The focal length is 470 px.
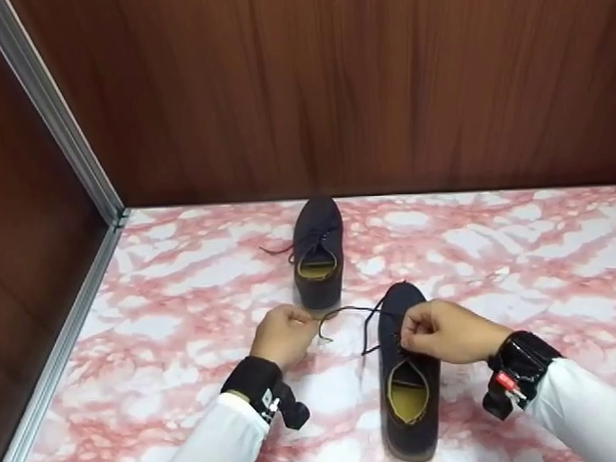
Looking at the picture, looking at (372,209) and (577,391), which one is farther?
(372,209)

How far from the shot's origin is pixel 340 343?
76.0 centimetres

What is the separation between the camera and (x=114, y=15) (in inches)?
28.71

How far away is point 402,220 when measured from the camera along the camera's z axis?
91.5 cm

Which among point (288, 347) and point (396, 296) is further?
point (396, 296)

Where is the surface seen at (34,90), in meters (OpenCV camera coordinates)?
(-0.456, -0.235, 0.801)

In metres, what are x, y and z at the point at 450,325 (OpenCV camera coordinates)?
(0.172, 0.113, 0.570)

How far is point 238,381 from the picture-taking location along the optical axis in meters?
0.59

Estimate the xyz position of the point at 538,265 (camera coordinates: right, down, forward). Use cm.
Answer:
(40.2, 6.0, 81.1)

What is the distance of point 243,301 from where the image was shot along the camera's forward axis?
83.2 centimetres

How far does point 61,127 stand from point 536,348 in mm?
842

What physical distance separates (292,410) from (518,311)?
1.309 feet

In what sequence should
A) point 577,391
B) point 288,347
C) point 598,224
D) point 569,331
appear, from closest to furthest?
point 577,391
point 288,347
point 569,331
point 598,224

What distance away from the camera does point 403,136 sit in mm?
883

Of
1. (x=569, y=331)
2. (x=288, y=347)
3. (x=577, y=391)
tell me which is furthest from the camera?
(x=569, y=331)

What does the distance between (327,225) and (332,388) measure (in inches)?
10.32

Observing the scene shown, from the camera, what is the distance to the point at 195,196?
102.1 centimetres

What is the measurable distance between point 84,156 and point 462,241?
2.419 ft

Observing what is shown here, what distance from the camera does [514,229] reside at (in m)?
0.87

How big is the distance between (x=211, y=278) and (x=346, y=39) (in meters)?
0.48

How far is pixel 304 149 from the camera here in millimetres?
916

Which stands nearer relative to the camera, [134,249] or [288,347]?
[288,347]

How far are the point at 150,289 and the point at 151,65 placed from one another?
1.282 feet
